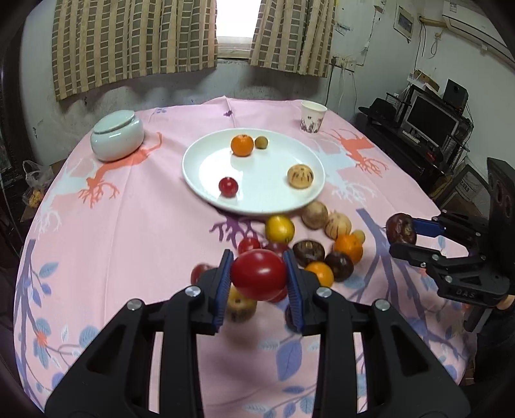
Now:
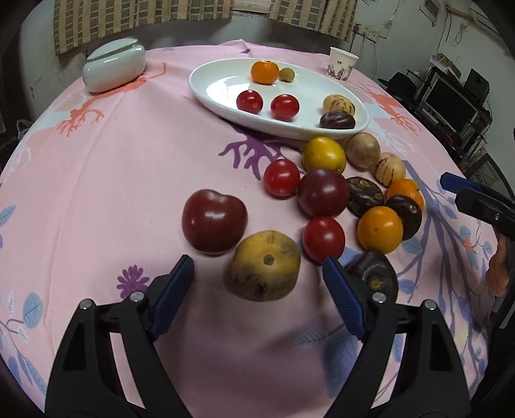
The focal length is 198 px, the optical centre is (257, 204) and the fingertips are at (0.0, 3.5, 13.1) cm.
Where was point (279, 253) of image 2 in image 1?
[244, 297]
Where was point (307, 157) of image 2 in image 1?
[267, 230]
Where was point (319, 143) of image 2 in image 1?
[274, 221]
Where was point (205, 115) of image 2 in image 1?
[197, 200]
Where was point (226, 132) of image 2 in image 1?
[213, 215]
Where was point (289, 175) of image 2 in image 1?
[253, 248]
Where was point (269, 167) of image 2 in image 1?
[241, 242]
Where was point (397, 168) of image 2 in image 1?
[341, 225]
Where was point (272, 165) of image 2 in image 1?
[243, 241]
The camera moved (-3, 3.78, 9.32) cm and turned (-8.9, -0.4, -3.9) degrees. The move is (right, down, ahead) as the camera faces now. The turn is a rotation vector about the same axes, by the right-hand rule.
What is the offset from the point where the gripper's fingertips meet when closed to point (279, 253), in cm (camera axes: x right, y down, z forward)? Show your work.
Match in image 1: (244, 297)
Lens distortion: too large to triangulate
Depth by eye ≈ 10.4 cm
Right of the camera = (x - centre x) · depth / focal length = (279 - 257) · 10.4 / 198 = 1.2 cm
Down from the camera = (y - centre y) · depth / focal length = (253 - 204) · 10.4 / 198 = 2.6 cm
Offset = (right, down, depth) - fingertips = (1.2, 2.6, 10.4) - (0.0, 3.5, 13.1) = (1.2, -0.9, -2.7) cm
Between the fingers? maybe
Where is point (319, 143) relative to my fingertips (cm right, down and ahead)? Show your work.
Match in image 1: (274, 221)
Lens distortion: too large to triangulate
Depth by eye ≈ 15.7 cm
Right of the camera ≈ 5.3 cm
Down from the camera ≈ -5.1 cm
Offset = (right, down, depth) - fingertips = (5.3, -5.1, 15.7) - (0.0, 3.5, 13.1) = (5.3, -8.6, 2.6) cm
Between the fingers? no
